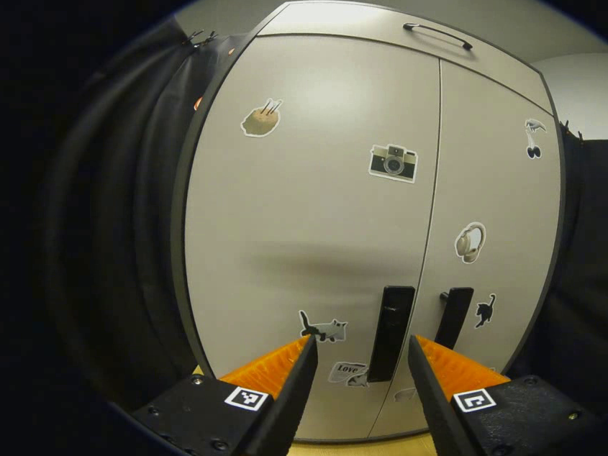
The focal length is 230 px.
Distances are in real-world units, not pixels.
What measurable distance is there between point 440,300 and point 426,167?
0.571 ft

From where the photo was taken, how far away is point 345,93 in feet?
0.646

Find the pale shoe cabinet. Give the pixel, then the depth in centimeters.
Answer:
(309,213), 21.6 centimeters

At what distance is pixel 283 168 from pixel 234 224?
77 millimetres

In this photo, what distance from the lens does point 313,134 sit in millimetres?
206

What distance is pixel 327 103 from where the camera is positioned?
20.0 centimetres

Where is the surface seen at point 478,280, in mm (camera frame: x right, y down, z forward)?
(208, 73, 213)

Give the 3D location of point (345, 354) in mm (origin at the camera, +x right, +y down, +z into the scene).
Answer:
(40, 174, 238)

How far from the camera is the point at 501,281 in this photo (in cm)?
21.1

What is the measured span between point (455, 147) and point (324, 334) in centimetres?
27.9

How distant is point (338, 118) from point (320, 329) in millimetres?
253

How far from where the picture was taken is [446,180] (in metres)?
0.201

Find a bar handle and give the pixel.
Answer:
(441,32)

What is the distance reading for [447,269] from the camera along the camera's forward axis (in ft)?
0.702

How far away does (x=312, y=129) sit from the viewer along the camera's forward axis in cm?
20.5

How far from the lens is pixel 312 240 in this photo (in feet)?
0.720
